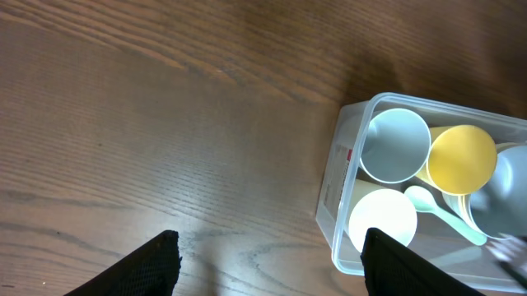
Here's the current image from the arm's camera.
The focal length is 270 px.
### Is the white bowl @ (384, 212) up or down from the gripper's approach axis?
down

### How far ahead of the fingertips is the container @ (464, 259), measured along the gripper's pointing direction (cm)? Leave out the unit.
20.1

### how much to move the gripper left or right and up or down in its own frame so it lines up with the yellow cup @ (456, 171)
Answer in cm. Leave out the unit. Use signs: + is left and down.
(-20.6, 7.6)

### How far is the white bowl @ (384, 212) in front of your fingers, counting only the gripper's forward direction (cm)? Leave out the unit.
14.8

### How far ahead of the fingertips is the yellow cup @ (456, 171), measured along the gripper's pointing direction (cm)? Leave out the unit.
17.6

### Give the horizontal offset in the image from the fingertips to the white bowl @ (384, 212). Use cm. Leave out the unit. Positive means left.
-12.4

